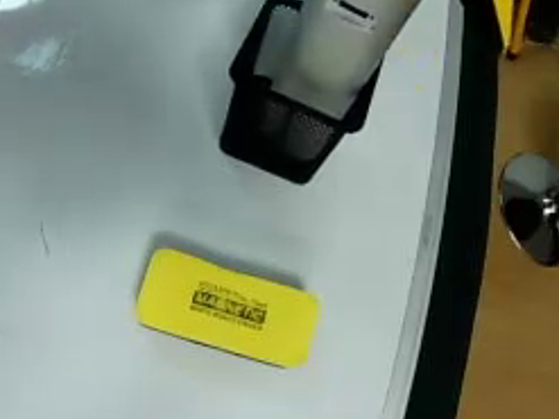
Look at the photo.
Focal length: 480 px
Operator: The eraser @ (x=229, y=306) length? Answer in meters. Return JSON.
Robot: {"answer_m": 0.111}
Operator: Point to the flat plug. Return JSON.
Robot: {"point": null}
